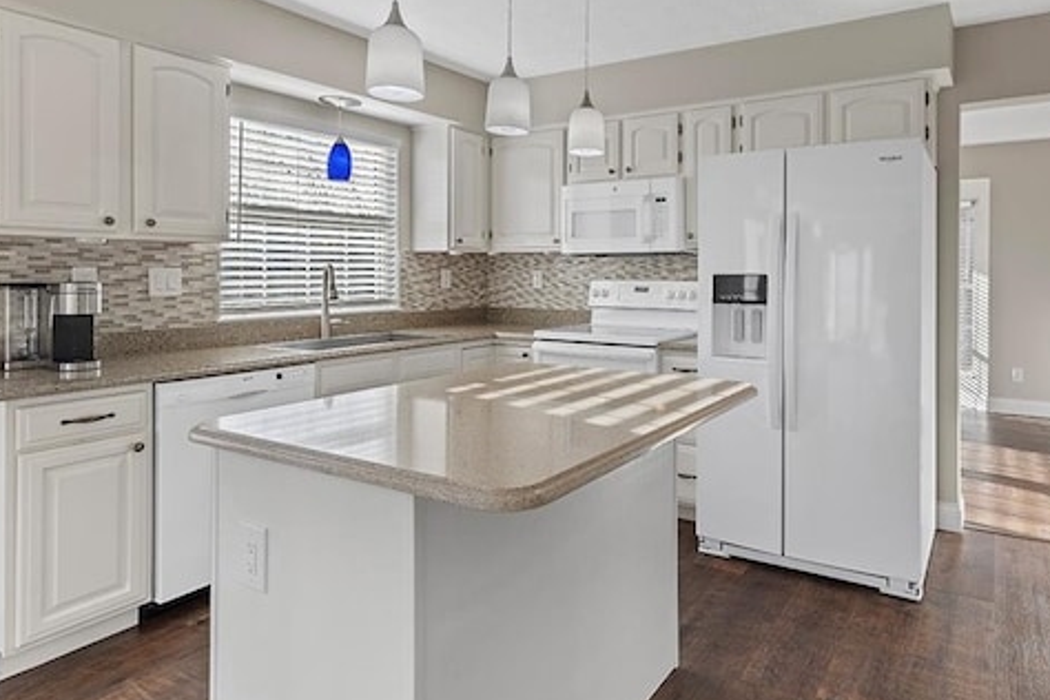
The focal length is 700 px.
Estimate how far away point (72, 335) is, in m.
2.539
